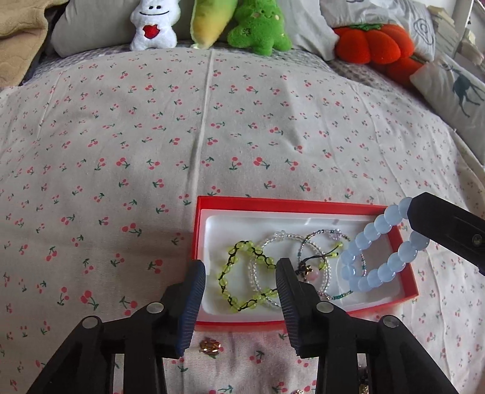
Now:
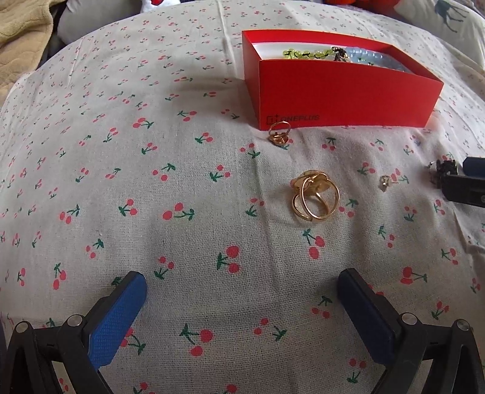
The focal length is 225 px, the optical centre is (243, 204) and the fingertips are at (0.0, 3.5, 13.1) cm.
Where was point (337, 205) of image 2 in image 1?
out of view
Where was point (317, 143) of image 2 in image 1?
[246, 354]
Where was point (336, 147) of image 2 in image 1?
[262, 362]
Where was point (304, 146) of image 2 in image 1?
[232, 356]
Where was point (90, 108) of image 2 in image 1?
[44, 226]
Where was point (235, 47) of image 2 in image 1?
[203, 166]
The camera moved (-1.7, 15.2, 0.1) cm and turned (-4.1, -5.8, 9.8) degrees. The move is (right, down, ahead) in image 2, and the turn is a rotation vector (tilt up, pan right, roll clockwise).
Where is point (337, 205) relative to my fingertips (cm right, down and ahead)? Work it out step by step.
In image 1: out of view, so can't triangulate
Estimated depth ≈ 12.4 cm
Right of the camera ≈ 5.6 cm
Down from the camera ≈ 0.1 cm
Offset = (right, down, depth) - fingertips = (5.6, 0.1, 12.4) - (0.0, 3.5, 13.1) = (5.6, -3.4, -0.7) cm
Between the fingers? no
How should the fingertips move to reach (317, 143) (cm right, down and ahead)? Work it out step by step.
In image 1: (246, 354)
Lens distortion: too large to triangulate
Estimated depth ≈ 15.4 cm
Right of the camera ≈ 5.5 cm
Down from the camera ≈ -4.5 cm
Offset = (right, down, depth) - fingertips = (5.5, -4.5, 15.4) - (0.0, 3.5, 13.1) = (5.5, -8.0, 2.3) cm
Between the fingers? no
